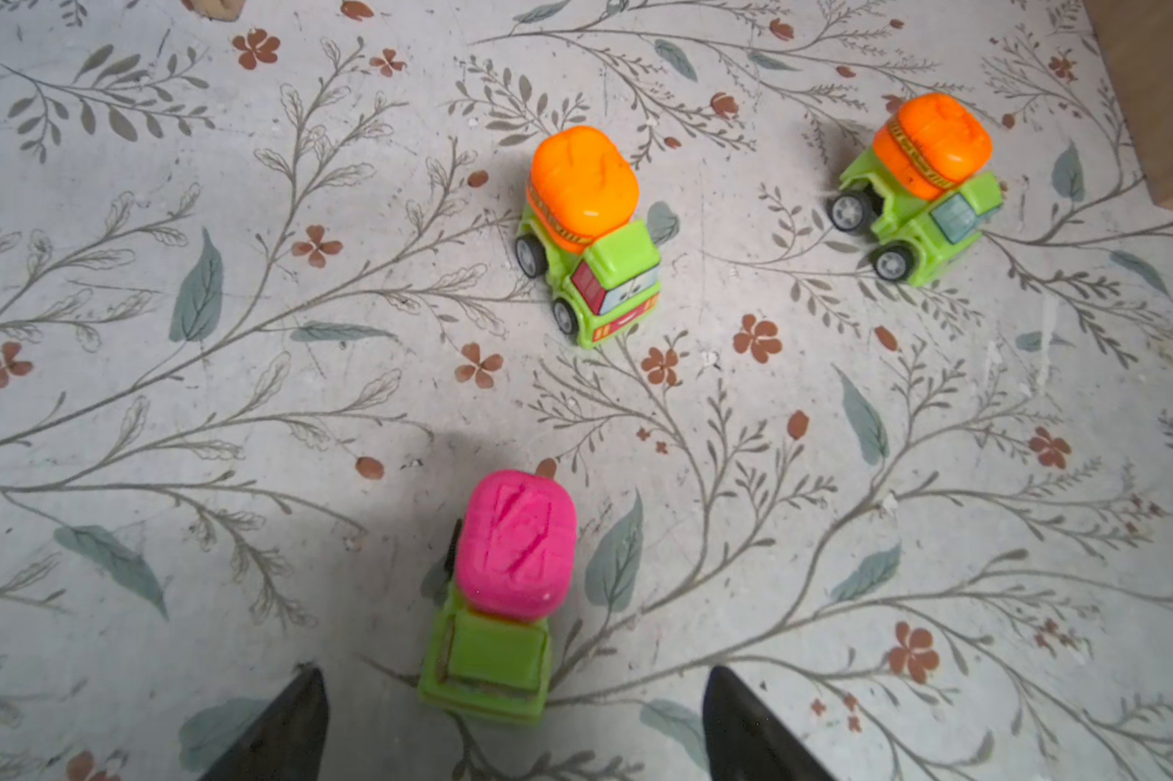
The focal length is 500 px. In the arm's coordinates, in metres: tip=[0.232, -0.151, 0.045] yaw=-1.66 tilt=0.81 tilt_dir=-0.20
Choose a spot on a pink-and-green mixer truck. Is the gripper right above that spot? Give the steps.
Pink-and-green mixer truck: pixel (506, 591)
Going straight down, the gripper lands at: (505, 694)
Offset right in the picture ~ -0.001 m
Offset up in the picture ~ 0.018 m
Picture right, in the arm's axes = (cos(yaw), sin(yaw)) = (cos(-1.66), sin(-1.66)) = (-0.089, -0.996)
Picture up, in the arm's axes = (-sin(yaw), cos(yaw)) = (0.996, -0.089)
Move = offset right * picture right + offset up * picture up = -0.001 * (-0.089, -0.996) + 0.018 * (0.996, -0.089) = (0.018, -0.001) m
New position = tip + move = (0.232, -0.151) + (0.018, -0.001) = (0.250, -0.152) m
Distance to move = sqrt(0.018**2 + (-0.001)**2) = 0.018 m
Lined up (within 0.02 m)? 0.018 < 0.02, so yes
